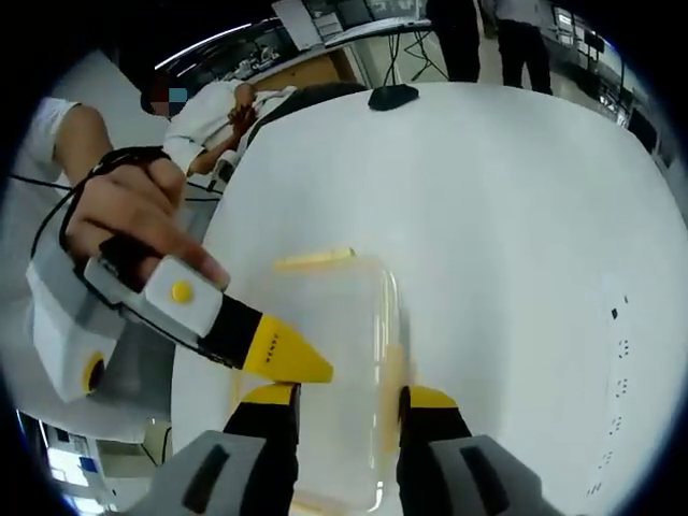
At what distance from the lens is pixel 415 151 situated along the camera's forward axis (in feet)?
0.847

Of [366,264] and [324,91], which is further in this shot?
[324,91]

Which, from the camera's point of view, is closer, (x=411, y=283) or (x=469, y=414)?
(x=469, y=414)

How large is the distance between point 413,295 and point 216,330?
0.158 metres

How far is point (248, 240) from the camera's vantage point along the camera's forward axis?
0.973 ft

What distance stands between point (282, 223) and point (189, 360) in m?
0.243

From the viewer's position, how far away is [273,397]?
8.5cm

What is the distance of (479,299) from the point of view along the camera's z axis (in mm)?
168

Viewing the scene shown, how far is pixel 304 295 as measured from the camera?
22.8 cm

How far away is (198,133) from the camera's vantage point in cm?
67.7

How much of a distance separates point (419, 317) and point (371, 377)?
0.065 m

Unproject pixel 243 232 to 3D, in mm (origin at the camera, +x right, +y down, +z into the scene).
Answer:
(-152, -61, 309)

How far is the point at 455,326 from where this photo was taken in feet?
0.550

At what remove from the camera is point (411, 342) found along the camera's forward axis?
17.6 cm

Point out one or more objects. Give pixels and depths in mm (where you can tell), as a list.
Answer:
- side yellow latch (393, 376)
- white table (505, 204): 189 mm
- container (338, 363)

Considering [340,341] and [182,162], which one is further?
[182,162]

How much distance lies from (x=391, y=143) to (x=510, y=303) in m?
0.255

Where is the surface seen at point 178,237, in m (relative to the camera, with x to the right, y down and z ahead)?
(-0.077, -0.017, 0.083)
